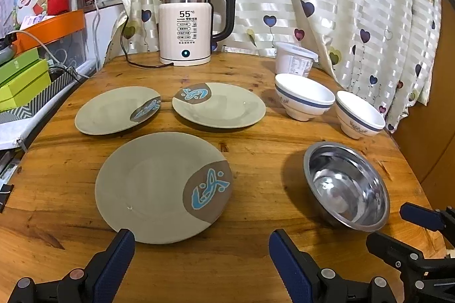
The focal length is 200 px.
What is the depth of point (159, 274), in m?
0.16
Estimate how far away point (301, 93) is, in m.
0.32
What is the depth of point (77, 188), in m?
0.22
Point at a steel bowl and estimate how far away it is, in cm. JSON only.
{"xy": [351, 195], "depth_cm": 21.0}
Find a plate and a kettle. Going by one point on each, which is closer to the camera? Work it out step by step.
Plate: at (163, 186), depth ≈ 21.7 cm
Kettle: at (185, 10), depth ≈ 36.1 cm
Comparison: 21.7 < 36.1
Closer: plate
